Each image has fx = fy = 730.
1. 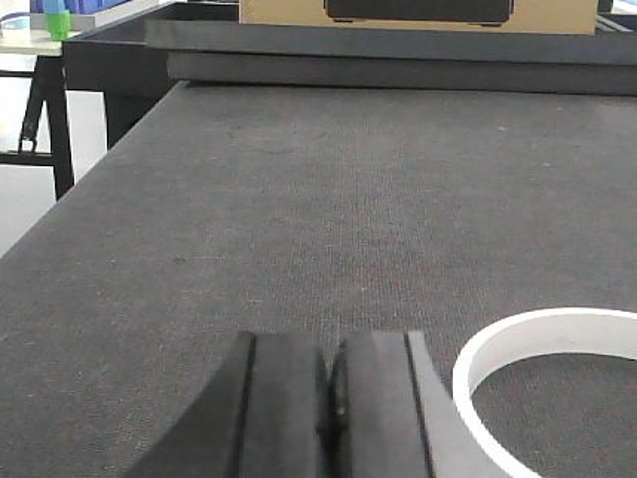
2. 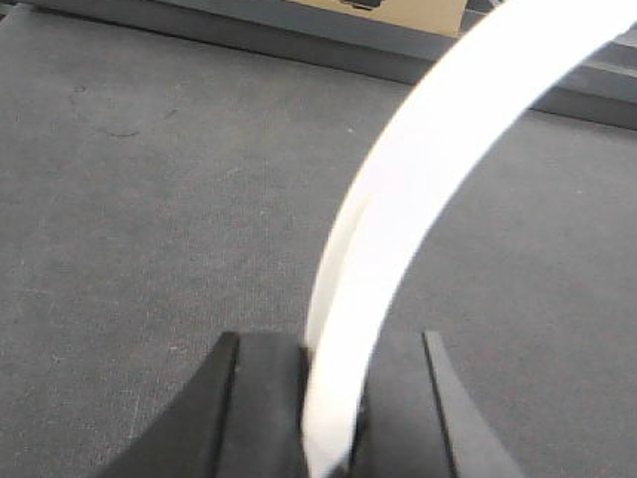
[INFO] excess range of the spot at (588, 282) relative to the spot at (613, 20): 58.9 centimetres
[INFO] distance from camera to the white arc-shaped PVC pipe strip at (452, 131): 8.8 centimetres
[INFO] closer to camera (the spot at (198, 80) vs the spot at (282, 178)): the spot at (282, 178)
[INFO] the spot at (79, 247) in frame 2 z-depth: 54.7 centimetres
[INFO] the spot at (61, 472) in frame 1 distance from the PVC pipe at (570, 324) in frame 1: 26.7 centimetres
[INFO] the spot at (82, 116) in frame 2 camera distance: 69.9 centimetres
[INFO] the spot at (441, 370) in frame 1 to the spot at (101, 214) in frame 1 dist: 30.6 centimetres
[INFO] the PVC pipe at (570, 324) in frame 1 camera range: 40.9 centimetres
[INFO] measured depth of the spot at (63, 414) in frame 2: 43.0 centimetres
